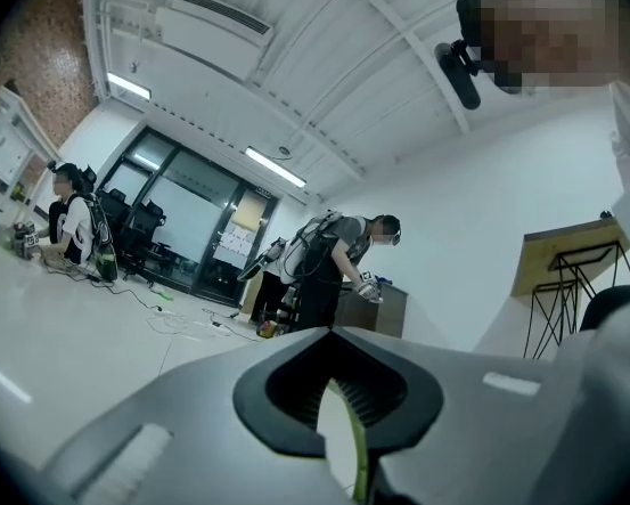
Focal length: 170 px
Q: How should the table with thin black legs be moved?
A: Lift it by its frame with a firm grip and keep it level, rather than dragging it.
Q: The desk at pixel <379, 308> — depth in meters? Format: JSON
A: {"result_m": 1.25}
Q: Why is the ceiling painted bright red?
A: It isn't red; the ceiling is white.
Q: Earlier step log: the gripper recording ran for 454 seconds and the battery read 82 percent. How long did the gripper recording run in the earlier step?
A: 454 seconds
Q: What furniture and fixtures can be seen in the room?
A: Office chairs, a wooden-topped table, a cabinet or desk, ceiling lights, glass doors
